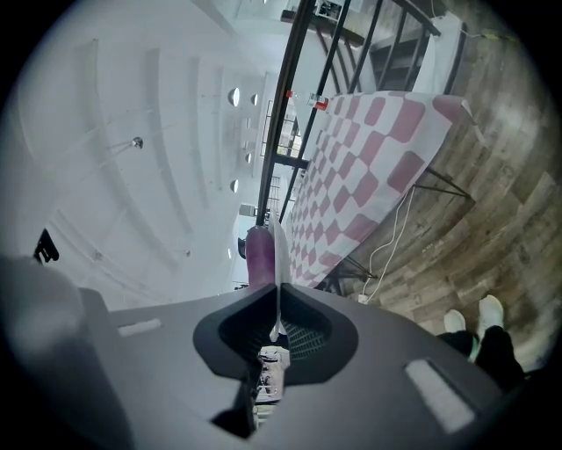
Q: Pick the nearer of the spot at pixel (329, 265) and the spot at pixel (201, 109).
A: The spot at pixel (329, 265)
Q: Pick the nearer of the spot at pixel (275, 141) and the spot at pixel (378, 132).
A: The spot at pixel (378, 132)
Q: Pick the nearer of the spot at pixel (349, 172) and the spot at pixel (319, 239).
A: The spot at pixel (349, 172)
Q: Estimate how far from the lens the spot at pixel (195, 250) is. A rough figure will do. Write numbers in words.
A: Four hundred twenty-three centimetres
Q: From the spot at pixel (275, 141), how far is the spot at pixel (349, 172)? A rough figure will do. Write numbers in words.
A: Sixty-two centimetres
